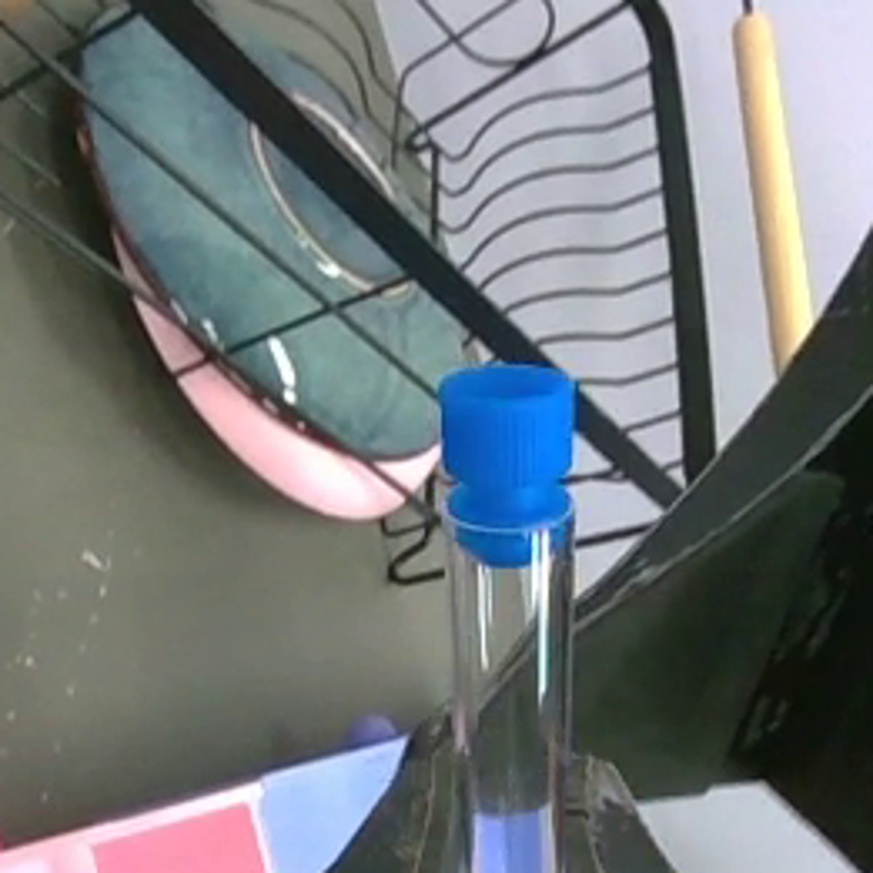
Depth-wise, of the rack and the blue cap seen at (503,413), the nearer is the blue cap.
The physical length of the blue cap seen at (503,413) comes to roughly 1.8 cm.
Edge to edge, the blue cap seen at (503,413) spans 1.1 cm.
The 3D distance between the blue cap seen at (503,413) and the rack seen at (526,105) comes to 65.7 cm.
